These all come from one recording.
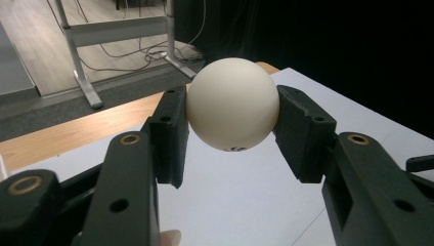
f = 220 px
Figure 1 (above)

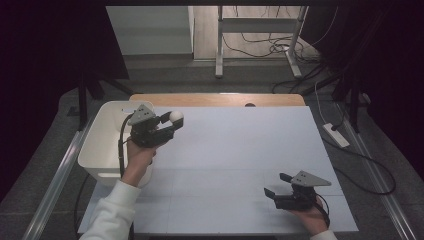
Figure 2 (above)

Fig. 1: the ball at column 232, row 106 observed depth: 97 millimeters
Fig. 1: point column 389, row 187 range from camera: 56 millimeters
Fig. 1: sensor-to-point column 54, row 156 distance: 330 millimeters
